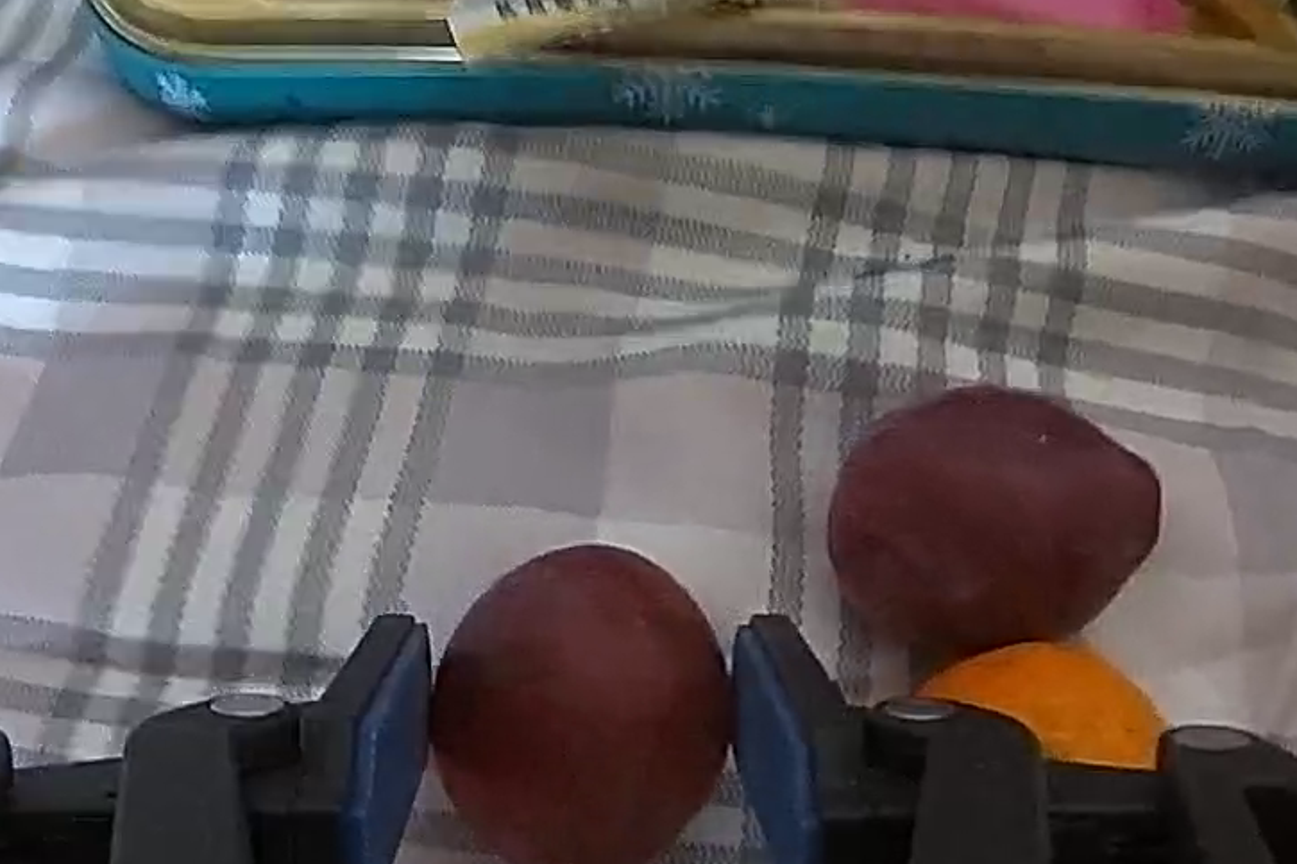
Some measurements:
The plum @ 584,684 appears at a camera distance of 15 centimeters.
Side to side, the width of the plum @ 584,684 is about 4 centimeters.
